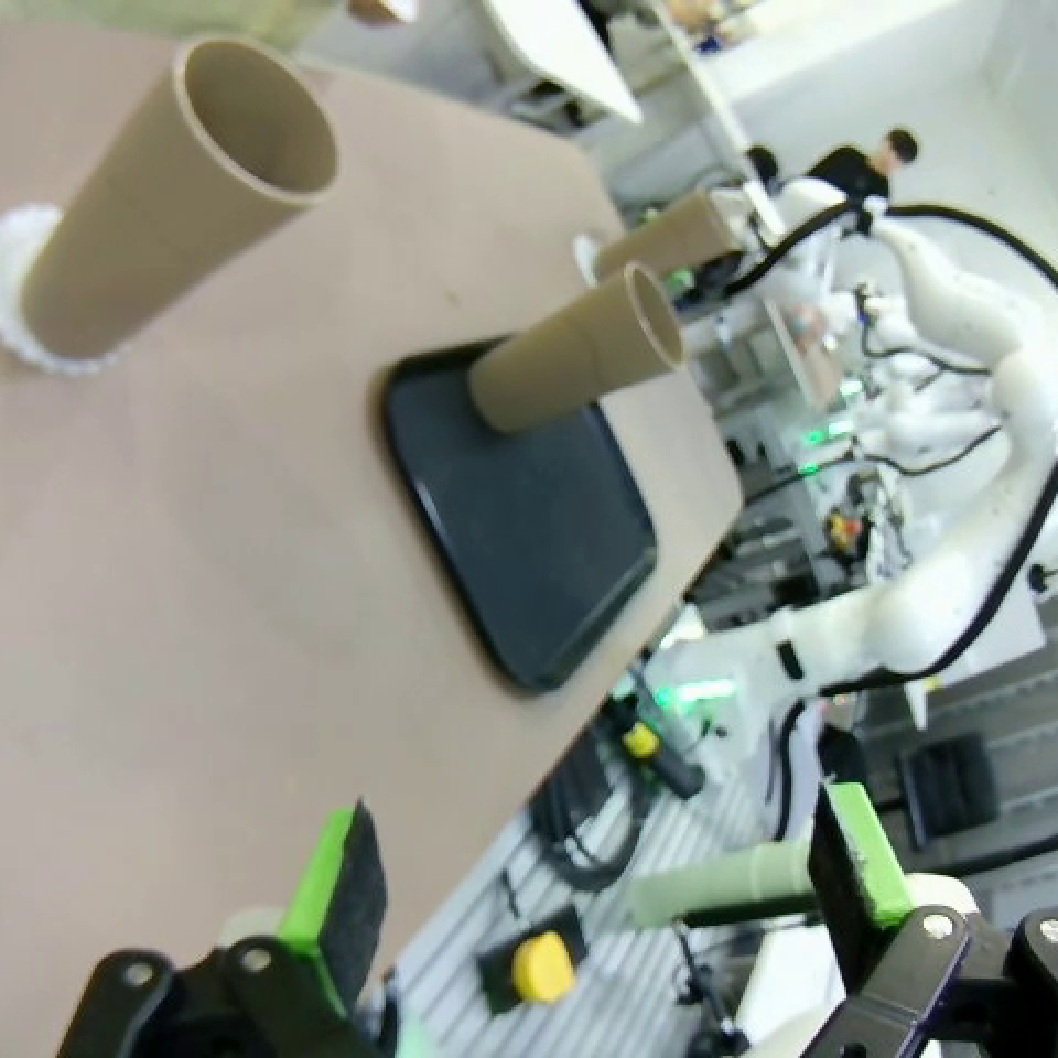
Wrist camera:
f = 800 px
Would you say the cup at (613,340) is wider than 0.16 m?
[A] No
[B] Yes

A

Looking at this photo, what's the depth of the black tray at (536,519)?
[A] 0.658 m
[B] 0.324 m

A

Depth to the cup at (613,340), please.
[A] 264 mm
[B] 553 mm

B

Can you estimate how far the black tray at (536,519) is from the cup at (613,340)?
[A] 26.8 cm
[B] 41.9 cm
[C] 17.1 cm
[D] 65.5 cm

C

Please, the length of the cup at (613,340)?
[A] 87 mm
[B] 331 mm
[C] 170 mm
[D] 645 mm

C

